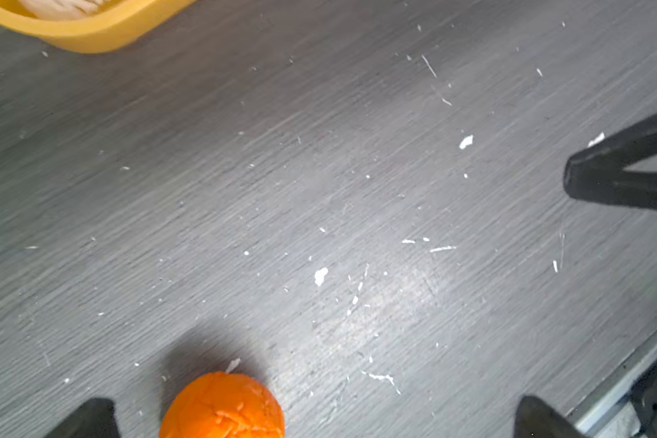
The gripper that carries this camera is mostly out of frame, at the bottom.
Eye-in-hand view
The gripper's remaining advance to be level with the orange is six centimetres.
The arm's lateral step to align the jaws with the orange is four centimetres to the left.
